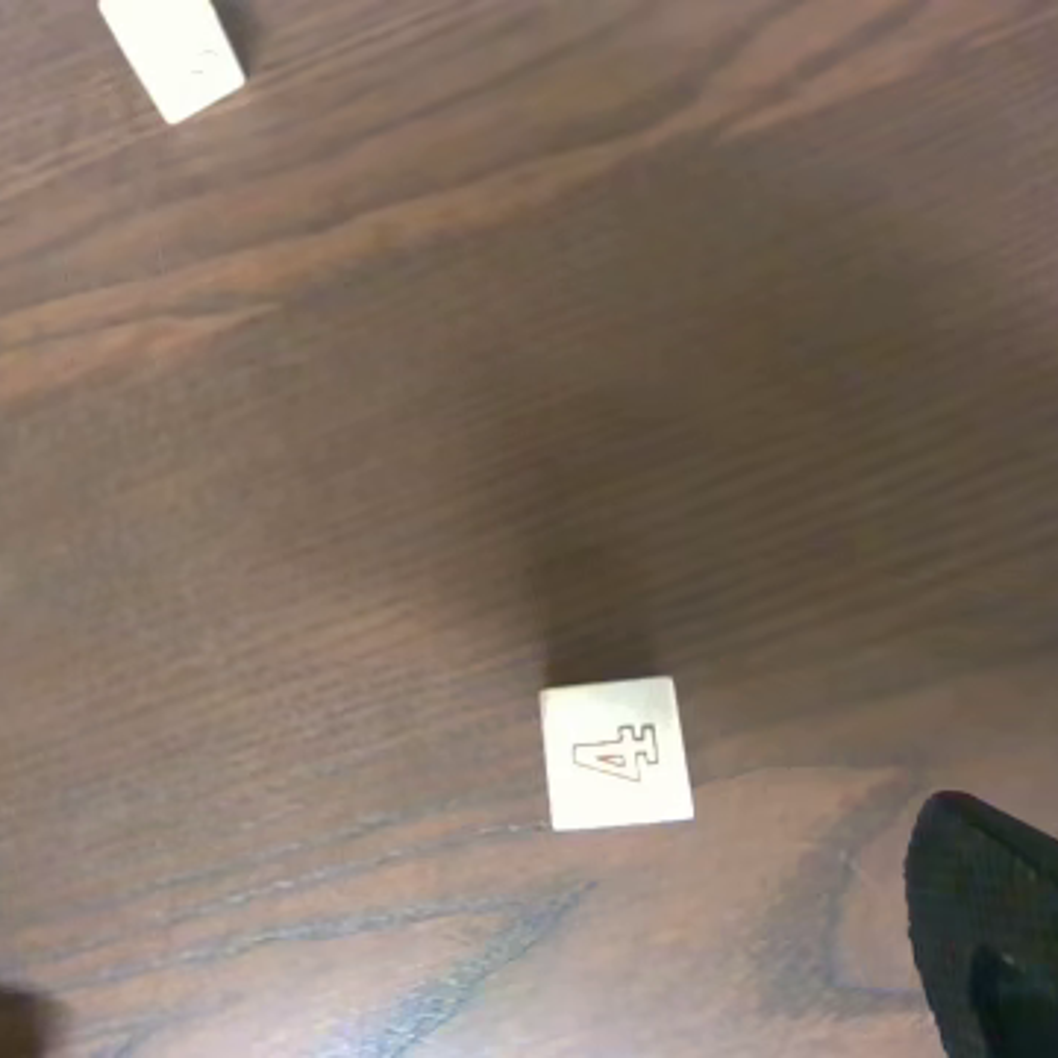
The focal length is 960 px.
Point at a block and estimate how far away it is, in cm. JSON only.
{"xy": [609, 721], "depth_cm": 20.6}
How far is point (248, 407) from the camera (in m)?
0.28
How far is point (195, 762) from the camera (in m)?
0.25
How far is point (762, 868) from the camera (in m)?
0.22
